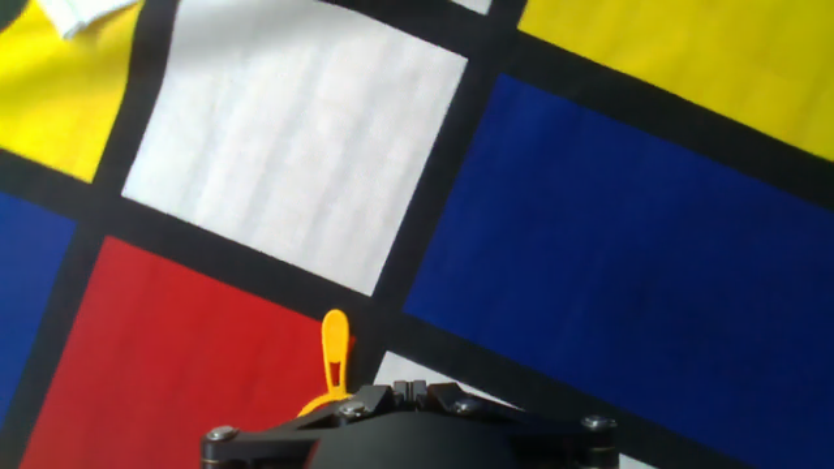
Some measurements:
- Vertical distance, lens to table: 35.9 centimeters
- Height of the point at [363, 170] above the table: 0.0 centimeters
